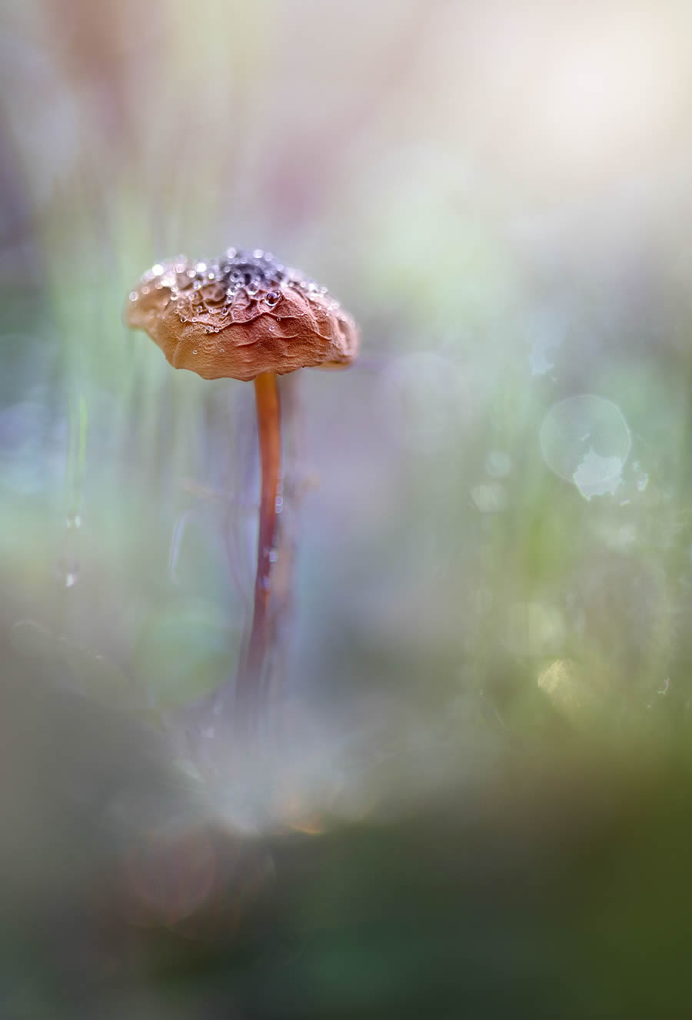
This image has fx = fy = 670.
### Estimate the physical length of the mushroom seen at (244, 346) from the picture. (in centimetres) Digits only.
2.7

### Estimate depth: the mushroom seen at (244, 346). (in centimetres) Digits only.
3.8

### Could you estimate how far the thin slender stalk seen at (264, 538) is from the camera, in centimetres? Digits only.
4.7

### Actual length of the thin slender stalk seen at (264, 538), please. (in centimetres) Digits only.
2.4

